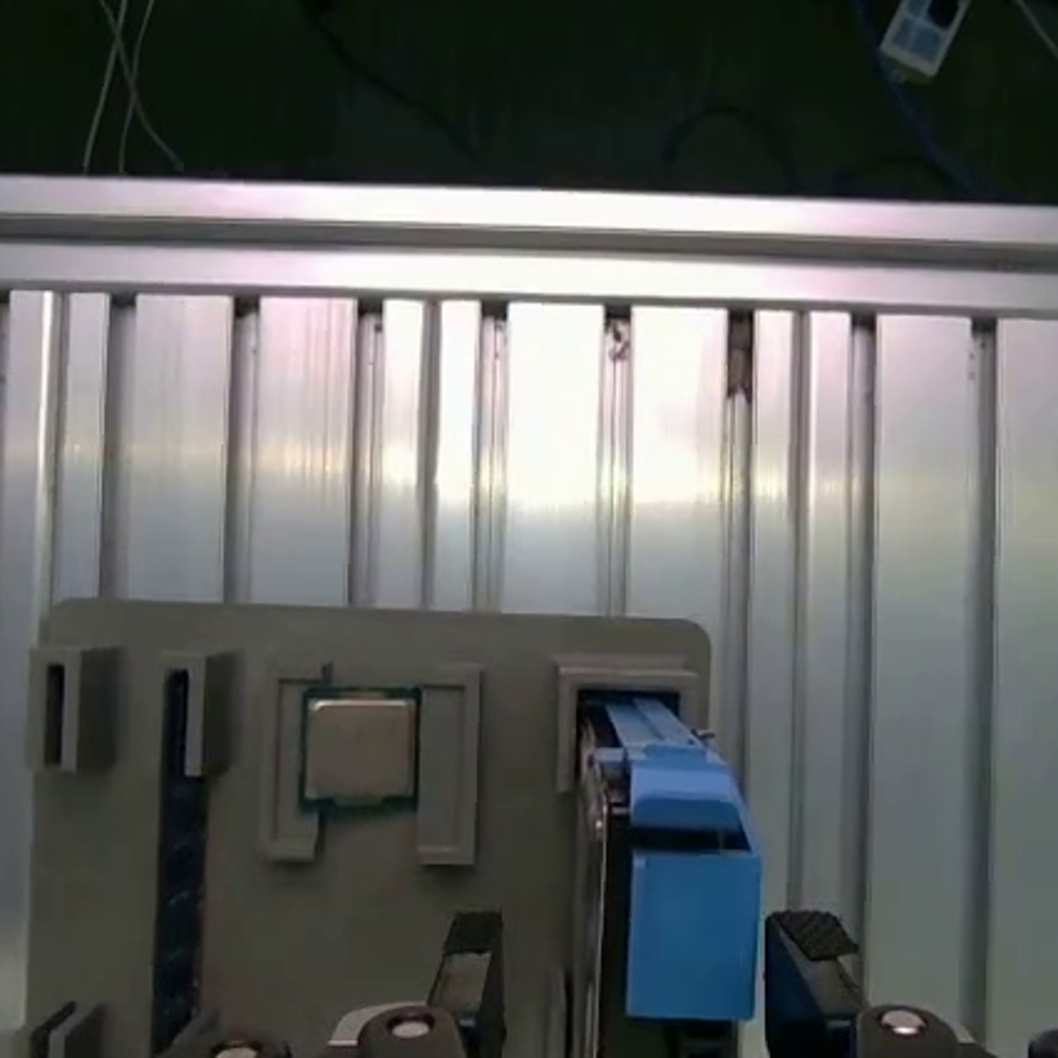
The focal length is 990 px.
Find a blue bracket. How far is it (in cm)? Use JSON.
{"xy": [694, 850], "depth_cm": 15.7}
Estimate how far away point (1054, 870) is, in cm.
31.8
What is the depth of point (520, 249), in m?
0.325
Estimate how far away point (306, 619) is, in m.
0.306
